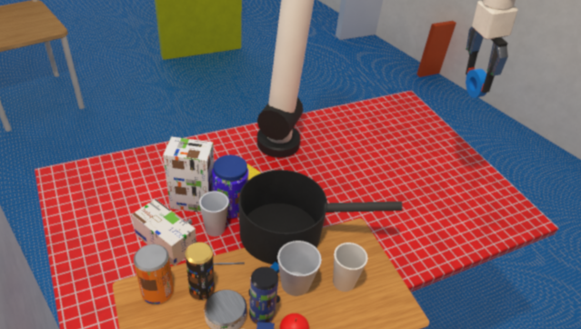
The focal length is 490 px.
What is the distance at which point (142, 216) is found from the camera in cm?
108.9

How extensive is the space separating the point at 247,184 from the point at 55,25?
1894mm

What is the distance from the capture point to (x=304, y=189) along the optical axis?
3.907 feet

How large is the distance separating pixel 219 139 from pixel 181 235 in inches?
16.95

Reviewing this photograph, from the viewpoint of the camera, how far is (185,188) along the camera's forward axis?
115.7 centimetres

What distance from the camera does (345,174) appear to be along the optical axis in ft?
4.443

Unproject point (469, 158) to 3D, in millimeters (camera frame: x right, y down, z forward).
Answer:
(537, -18, 1454)

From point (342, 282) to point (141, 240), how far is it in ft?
1.541

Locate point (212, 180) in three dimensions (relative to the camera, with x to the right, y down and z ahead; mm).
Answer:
(-189, 39, 1188)

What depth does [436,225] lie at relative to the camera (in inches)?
48.75

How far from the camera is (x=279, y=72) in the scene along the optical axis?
1230mm

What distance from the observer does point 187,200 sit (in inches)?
46.58

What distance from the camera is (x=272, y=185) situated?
1200mm

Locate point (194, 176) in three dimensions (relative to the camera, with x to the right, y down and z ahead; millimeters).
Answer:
(-221, 29, 1128)

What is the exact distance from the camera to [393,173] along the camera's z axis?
1376 mm

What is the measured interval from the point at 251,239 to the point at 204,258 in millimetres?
162
